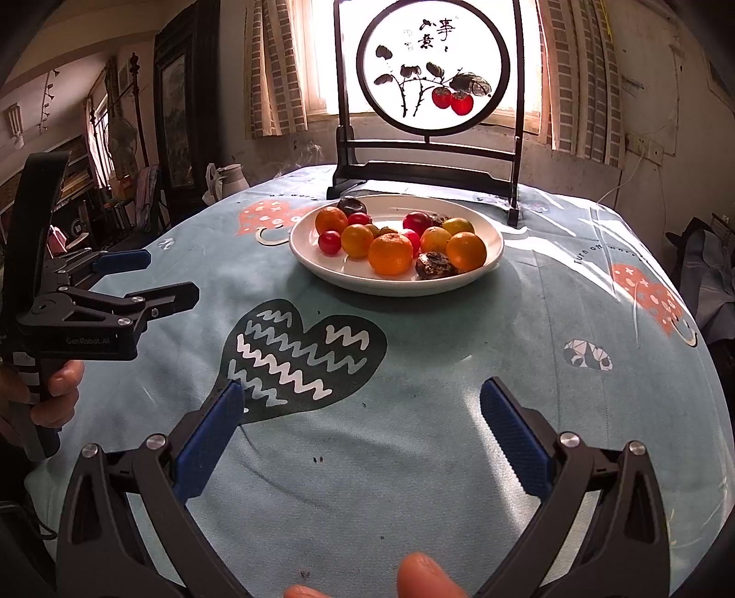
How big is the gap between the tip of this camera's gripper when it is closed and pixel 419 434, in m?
0.064

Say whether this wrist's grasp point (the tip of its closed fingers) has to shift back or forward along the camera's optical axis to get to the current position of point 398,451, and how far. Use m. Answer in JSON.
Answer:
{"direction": "forward", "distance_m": 0.022}

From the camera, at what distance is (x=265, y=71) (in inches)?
33.93

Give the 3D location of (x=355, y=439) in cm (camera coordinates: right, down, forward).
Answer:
(-0.5, 8.7, 16.1)

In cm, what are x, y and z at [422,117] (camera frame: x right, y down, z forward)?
(10.8, -33.6, 43.6)

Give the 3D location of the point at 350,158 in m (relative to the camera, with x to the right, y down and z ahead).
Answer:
(-0.028, -0.299, 0.548)

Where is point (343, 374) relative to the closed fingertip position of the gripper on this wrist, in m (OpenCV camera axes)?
(-0.016, 0.019, 0.075)

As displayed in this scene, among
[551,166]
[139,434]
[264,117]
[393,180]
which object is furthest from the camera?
[264,117]

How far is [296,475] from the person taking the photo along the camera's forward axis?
0.143 metres

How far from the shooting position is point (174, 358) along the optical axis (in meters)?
0.218

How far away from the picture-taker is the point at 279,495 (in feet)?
0.431

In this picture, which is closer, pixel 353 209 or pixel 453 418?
pixel 453 418

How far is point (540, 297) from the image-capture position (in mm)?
248

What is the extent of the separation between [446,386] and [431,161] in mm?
1064

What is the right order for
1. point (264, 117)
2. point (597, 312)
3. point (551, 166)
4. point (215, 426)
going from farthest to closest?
point (264, 117) > point (551, 166) > point (597, 312) > point (215, 426)

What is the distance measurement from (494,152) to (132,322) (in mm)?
538

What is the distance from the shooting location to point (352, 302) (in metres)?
0.266

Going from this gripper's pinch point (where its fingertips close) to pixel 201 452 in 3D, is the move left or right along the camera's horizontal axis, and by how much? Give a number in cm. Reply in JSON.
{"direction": "left", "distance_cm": 5.1}

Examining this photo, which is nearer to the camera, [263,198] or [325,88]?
[263,198]

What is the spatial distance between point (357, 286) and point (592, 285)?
0.269 metres

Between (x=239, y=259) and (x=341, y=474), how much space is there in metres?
0.304

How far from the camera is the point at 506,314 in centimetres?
23.7

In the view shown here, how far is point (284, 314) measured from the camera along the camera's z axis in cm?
26.0

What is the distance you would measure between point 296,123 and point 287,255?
1040 mm

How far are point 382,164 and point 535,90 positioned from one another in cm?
78.1

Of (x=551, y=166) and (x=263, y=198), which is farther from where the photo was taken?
(x=551, y=166)

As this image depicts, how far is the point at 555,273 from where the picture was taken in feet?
0.900
